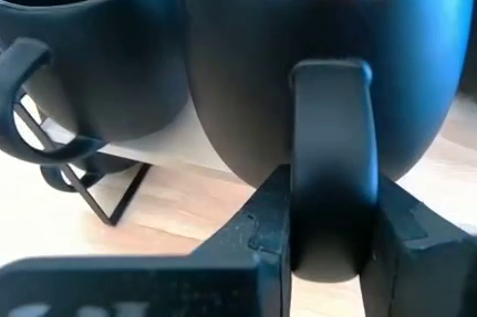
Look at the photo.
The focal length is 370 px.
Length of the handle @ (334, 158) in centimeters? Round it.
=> 5 centimeters
